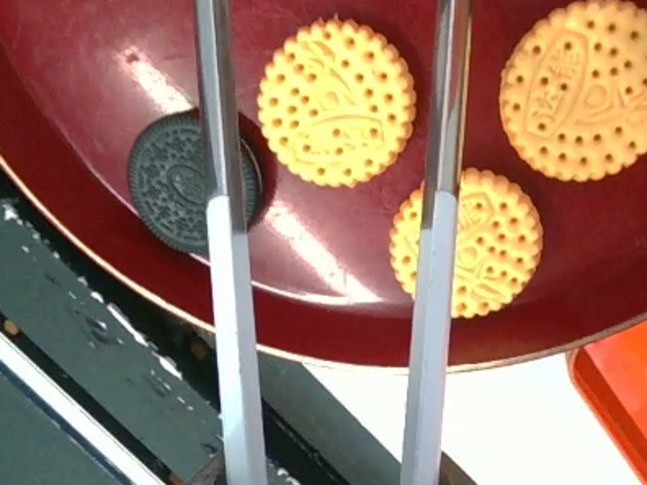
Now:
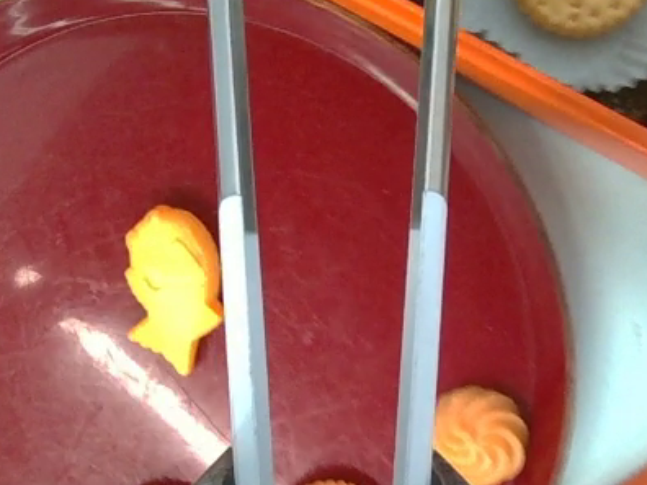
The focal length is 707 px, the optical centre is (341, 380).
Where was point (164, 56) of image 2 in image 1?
out of view
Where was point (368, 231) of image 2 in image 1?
out of view
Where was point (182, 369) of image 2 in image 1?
out of view
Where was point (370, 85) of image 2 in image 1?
out of view
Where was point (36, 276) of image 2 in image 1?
out of view
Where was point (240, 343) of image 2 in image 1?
moved
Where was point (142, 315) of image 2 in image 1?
out of view
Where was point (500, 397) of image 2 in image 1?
out of view
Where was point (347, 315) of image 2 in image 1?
out of view
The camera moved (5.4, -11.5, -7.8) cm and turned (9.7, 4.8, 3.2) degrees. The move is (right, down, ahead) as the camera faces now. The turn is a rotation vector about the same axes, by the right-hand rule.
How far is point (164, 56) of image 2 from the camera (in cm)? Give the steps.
In image 1: out of view, so can't triangulate
Depth by eye ≈ 25.4 cm
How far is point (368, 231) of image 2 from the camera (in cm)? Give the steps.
In image 1: out of view, so can't triangulate
Depth by eye ≈ 26.6 cm
